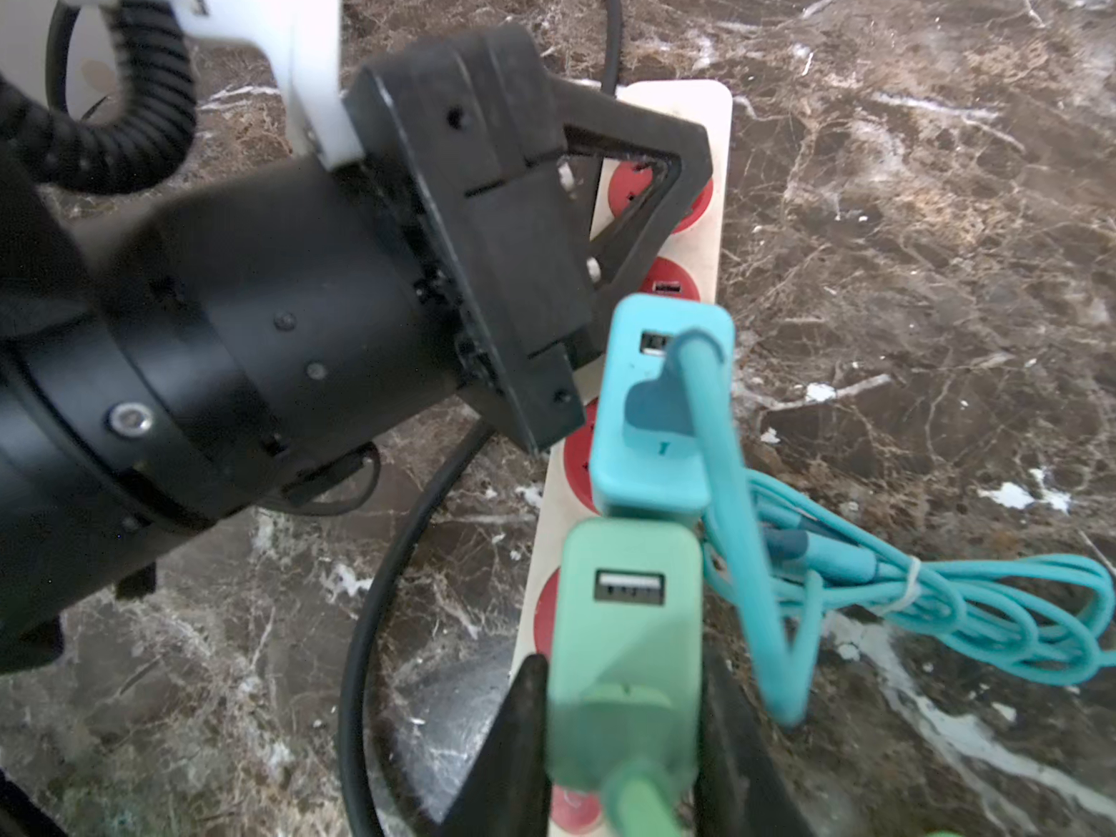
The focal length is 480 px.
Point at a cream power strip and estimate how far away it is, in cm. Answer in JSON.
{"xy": [717, 104], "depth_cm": 17.7}
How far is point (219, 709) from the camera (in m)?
0.168
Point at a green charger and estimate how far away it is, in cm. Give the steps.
Pixel: (624, 589)
Opposite edges: (549, 674), (700, 680)
Apparent size = √((700 − 549)² + (680 − 674)²) = 151 px
True size ≈ 2.4 cm
Depth = focal length × true size / apparent size = 480 × 2.4 / 151 = 7.6 cm
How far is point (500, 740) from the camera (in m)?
0.070
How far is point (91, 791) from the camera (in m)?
0.167
